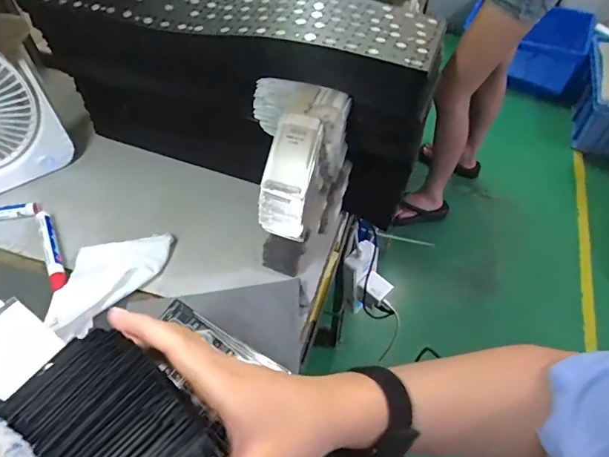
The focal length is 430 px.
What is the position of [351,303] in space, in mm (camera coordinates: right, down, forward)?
(108, 172, 997)

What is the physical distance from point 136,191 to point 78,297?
0.169m

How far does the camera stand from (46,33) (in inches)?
19.49

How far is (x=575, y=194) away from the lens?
7.159 feet

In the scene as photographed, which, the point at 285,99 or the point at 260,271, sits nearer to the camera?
the point at 285,99

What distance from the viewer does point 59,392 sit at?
227mm

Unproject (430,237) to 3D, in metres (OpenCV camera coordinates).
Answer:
(0.492, 0.036, 1.684)

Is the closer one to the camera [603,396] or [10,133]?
[603,396]

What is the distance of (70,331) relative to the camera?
17.34 inches

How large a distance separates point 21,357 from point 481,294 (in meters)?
1.756

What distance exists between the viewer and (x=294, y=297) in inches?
18.01

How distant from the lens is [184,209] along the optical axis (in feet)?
1.822

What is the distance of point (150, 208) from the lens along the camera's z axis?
55.5 centimetres

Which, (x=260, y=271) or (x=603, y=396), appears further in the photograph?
(x=260, y=271)

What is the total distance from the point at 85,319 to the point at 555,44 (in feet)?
8.454

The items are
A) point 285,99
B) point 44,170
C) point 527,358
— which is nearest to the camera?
point 527,358

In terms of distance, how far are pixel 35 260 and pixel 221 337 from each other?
0.945 ft

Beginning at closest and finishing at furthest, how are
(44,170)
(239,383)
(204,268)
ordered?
(239,383)
(204,268)
(44,170)

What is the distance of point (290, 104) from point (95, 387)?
0.282m

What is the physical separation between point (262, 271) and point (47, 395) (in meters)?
0.279

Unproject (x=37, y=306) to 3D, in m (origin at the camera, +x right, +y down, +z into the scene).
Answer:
(-0.297, 0.086, 0.482)

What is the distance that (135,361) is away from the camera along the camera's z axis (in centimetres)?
24.2

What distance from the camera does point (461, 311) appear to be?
1897mm
